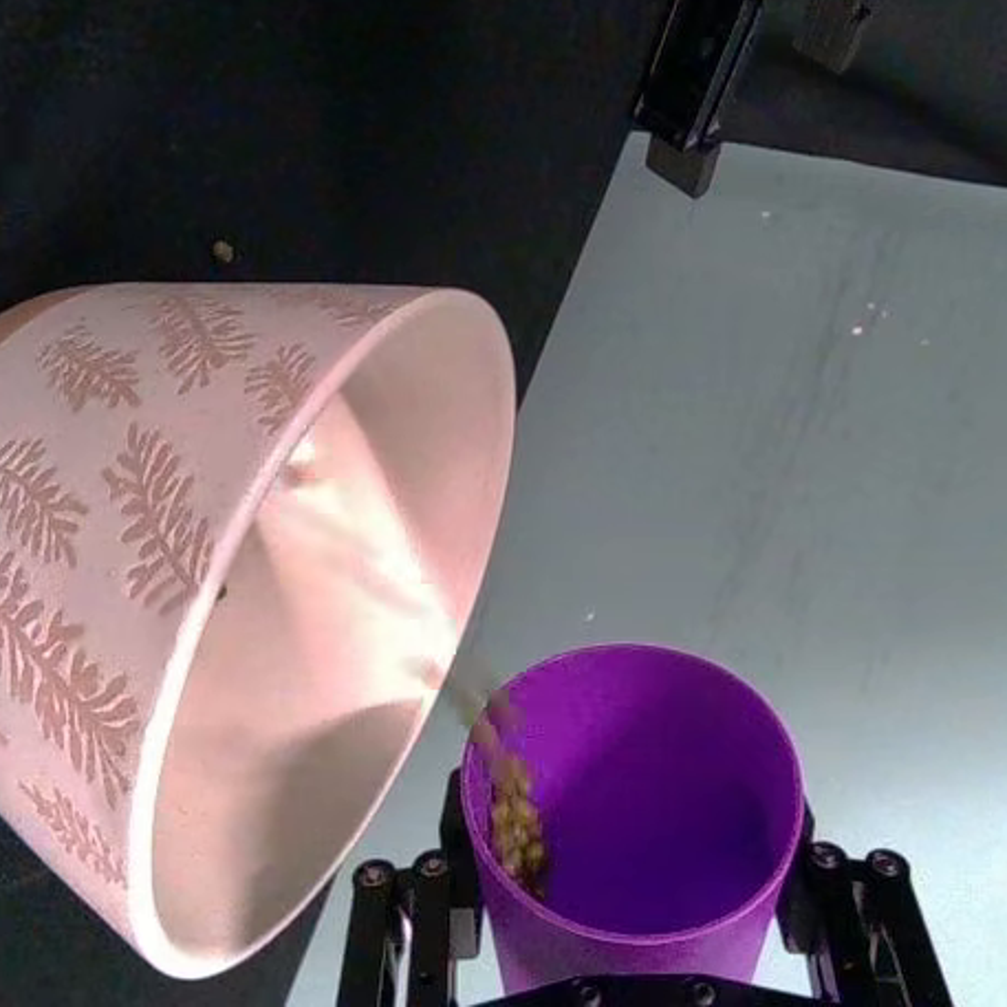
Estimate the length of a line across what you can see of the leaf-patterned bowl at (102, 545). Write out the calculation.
Actual size ≈ 13.6 cm
Edge pixels: (0, 317), (417, 734)
Size in the image = √((417 - 0)² + (734 - 317)²) = 590 px
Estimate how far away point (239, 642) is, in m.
0.223
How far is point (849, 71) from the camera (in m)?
0.723
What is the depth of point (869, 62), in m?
0.719
